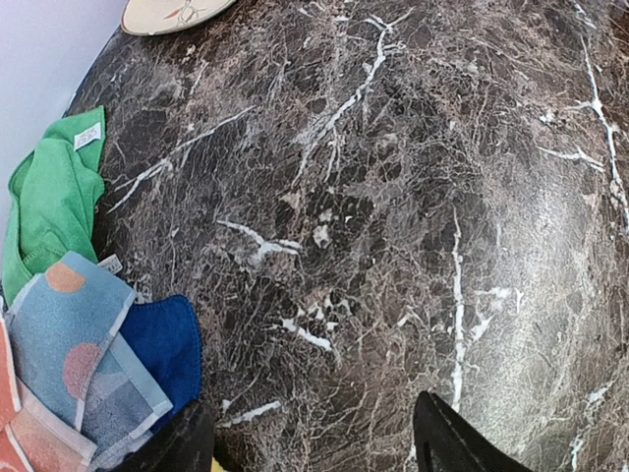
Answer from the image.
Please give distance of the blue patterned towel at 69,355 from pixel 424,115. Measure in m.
0.336
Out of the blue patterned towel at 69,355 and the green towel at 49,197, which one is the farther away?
green towel
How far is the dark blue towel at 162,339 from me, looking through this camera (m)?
0.234
